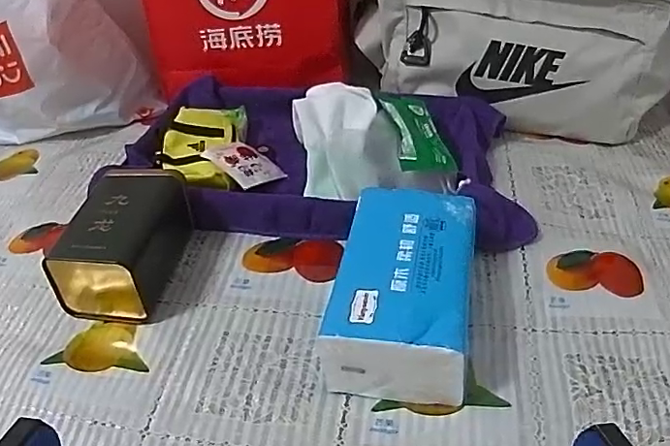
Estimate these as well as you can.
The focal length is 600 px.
Hooking the grey Nike bag seen at 528,50 and towing it rightward across the picture would take it which way, away from the centre or toward the centre?

away from the centre

Which way should the dark tin box seen at 116,254 slide to reach the farther side edge of the photo, left or right?

right

Would lifting the white Miniso bag seen at 24,21 straight up in the picture leave it on the left side of the image?

yes

